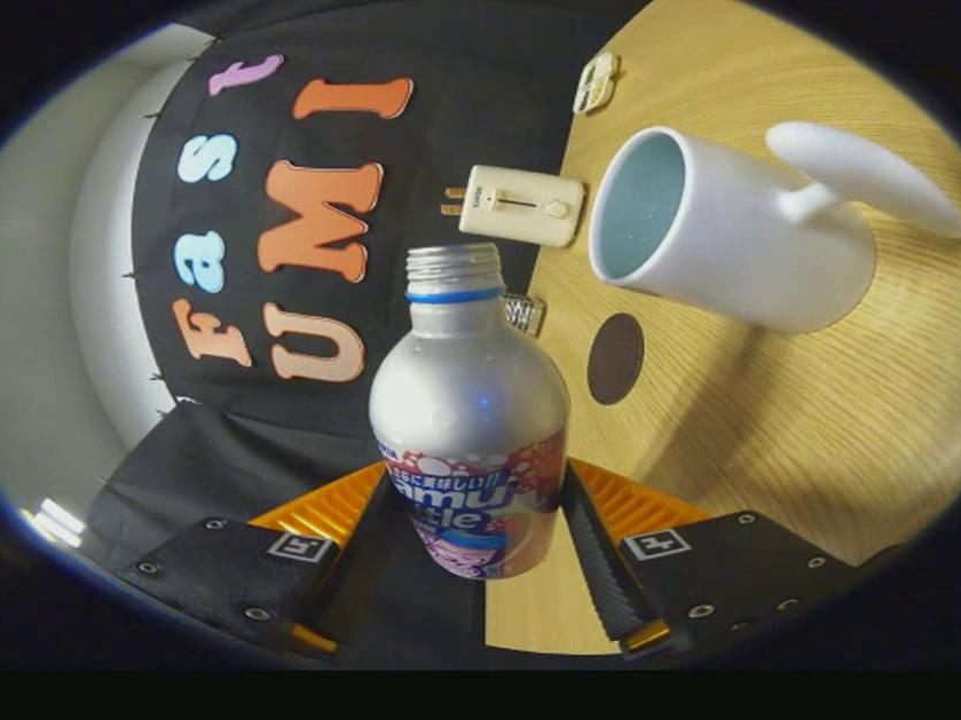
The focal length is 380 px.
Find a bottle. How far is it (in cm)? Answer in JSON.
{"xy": [469, 401], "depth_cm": 9.5}
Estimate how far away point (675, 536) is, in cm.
6.8
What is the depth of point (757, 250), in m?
0.080
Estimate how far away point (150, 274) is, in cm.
90.3
